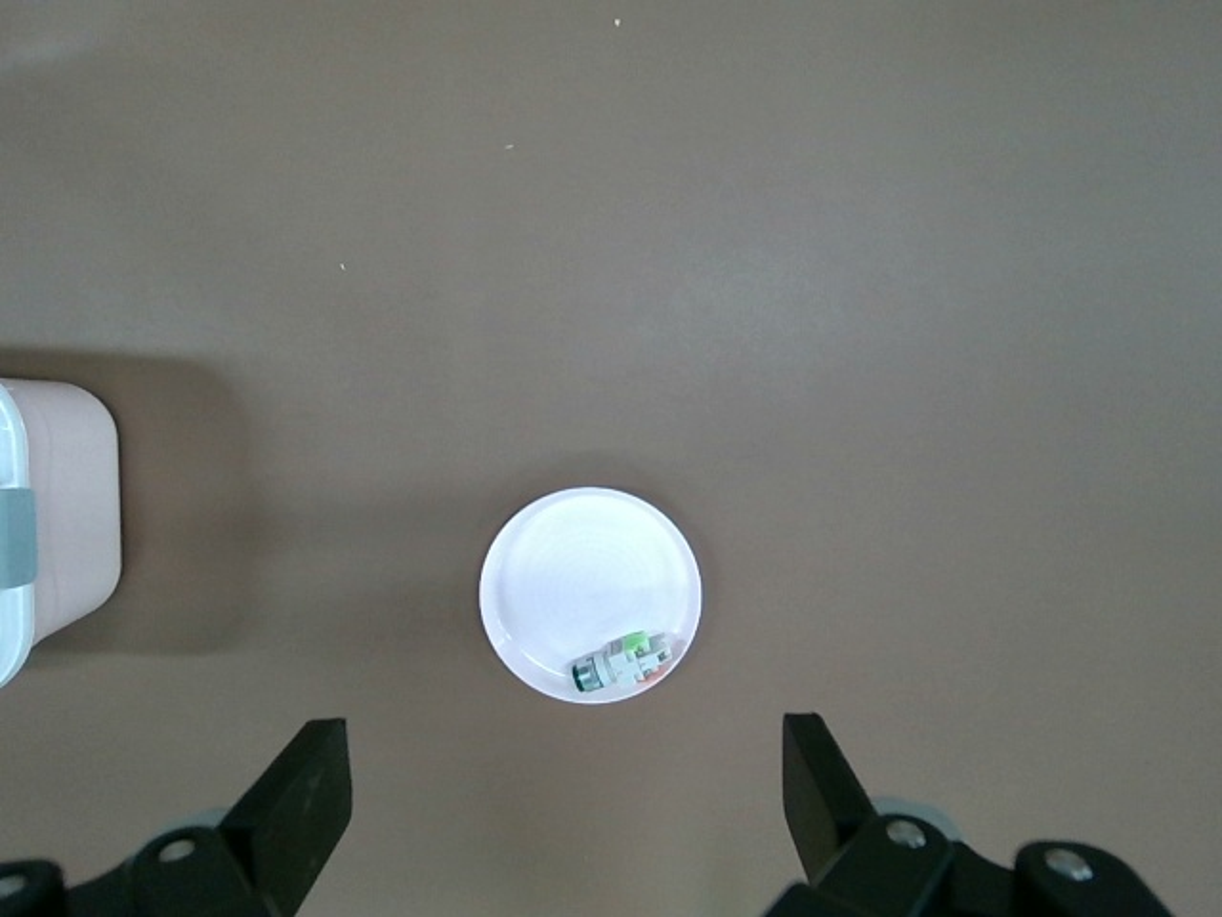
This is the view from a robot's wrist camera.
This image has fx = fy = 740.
Ignore everything else; how wide is the white plate seen at column 587, row 568?
A) 0.18m B) 0.53m C) 0.31m D) 0.11m
Answer:
A
